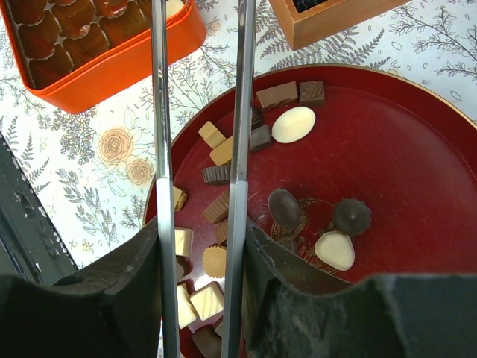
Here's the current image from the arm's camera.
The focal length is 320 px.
What's the distance from the claw tips to the orange tray at column 118, row 67?
22.7 centimeters.
What's the distance from the claw tips to the red plate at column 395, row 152?
21.6 centimeters.
